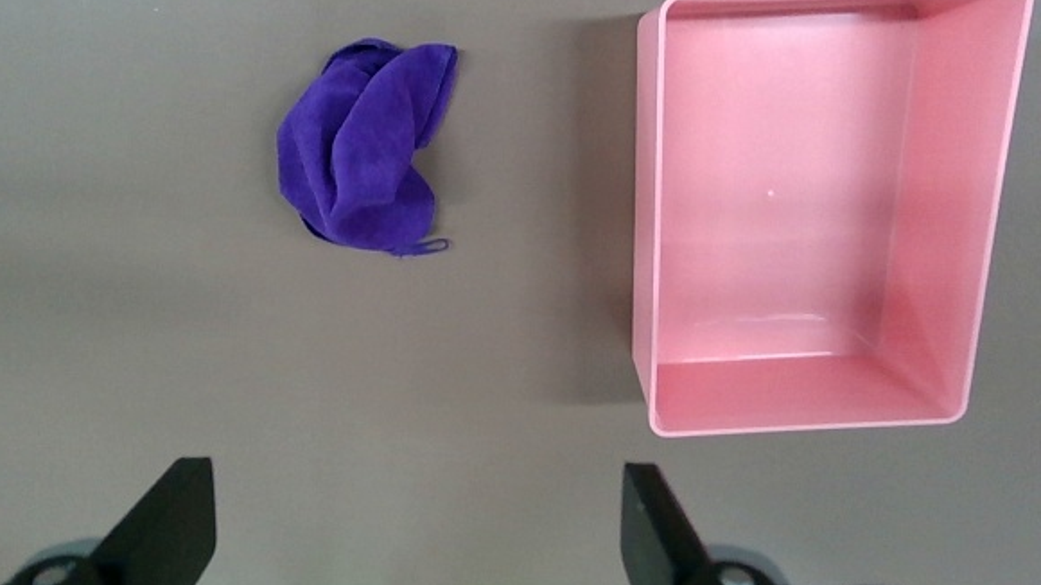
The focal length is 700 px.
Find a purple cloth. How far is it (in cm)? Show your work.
Position in the image: (368, 146)
Endpoints: (359, 248), (370, 38)
Size in pixels = √((370 − 359)² + (248 − 38)²) = 210 px
Actual size ≈ 16.3 cm
Distance from the camera = focal length × actual size ÷ size in pixels = 700 × 16.3 ÷ 210 = 54.3 cm
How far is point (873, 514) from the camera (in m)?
0.658
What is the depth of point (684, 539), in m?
0.116
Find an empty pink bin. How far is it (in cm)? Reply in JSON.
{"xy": [647, 203], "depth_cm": 51.3}
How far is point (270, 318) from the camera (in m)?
0.605
